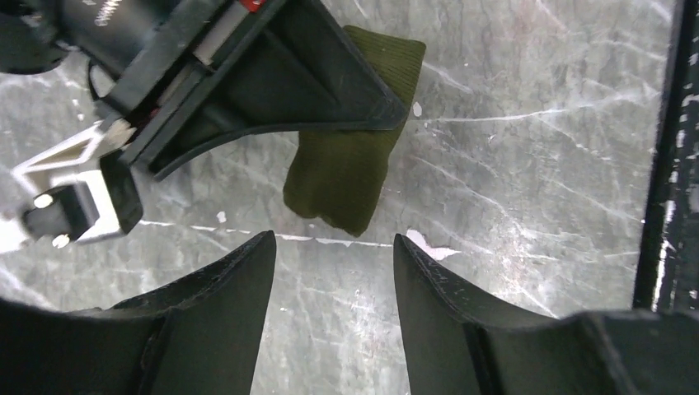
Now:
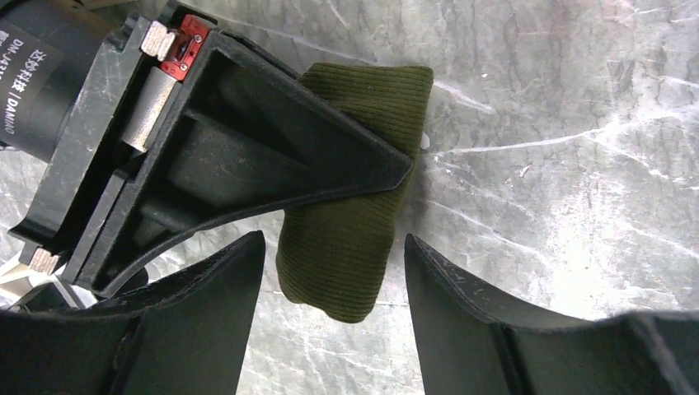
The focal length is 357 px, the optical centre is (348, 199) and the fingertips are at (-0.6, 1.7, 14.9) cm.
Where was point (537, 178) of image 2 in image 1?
[500, 144]
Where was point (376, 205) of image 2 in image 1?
[378, 141]
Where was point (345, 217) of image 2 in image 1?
[353, 146]
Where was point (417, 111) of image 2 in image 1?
[415, 73]
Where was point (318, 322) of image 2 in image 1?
[312, 262]
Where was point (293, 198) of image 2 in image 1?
[319, 123]
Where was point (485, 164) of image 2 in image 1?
[462, 132]
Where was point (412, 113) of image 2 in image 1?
[412, 74]
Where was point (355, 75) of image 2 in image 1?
[375, 39]
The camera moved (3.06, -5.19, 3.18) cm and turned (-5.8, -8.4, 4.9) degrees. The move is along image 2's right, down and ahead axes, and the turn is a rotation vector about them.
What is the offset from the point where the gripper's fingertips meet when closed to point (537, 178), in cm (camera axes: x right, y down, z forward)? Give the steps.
Same point in image 1: (500, 144)
Lens distortion: small
With the camera's turn undone = (500, 144) rotated by (5.8, 8.4, -4.9) degrees = (563, 84)
Disparity in y = 84 - 178 = -94 px
Pixels from centre = 84 - 199 = -115 px
Depth = (focal length × move down - pixels from centre × move ahead) / disparity = (357 × (-5.19) - (-115) × 3.18) / (-94) = (-1852.83 - (-365.7)) / (-94) = -1487.13 / (-94) = 15.8 cm
Right of the camera = (x - centre x) × depth / focal length = (537 - 348) × 15.8 / 357 = 8.4 cm
Down from the camera = (y - centre y) × depth / focal length = (178 - 199) × 15.8 / 357 = -0.9 cm
Offset = (right, down, depth) - fingertips = (8.4, -0.9, 15.8) - (-0.6, 1.7, 14.9) = (9.0, -2.6, 0.9) cm
Between the fingers? no
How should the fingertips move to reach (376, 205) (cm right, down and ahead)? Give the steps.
Same point in image 1: (378, 141)
Lens distortion: small
With the camera's turn undone = (378, 141) rotated by (5.8, 8.4, -4.9) degrees = (426, 97)
Disparity in y = 97 - 205 = -108 px
Pixels from centre = 97 - 199 = -102 px
Depth = (focal length × move down - pixels from centre × move ahead) / disparity = (357 × (-5.19) - (-102) × 3.18) / (-108) = (-1852.83 - (-324.36)) / (-108) = -1528.47 / (-108) = 14.2 cm
Right of the camera = (x - centre x) × depth / focal length = (376 - 348) × 14.2 / 357 = 1.1 cm
Down from the camera = (y - centre y) × depth / focal length = (205 - 199) × 14.2 / 357 = 0.2 cm
Offset = (right, down, depth) - fingertips = (1.1, 0.2, 14.2) - (-0.6, 1.7, 14.9) = (1.7, -1.5, -0.7) cm
Between the fingers? maybe
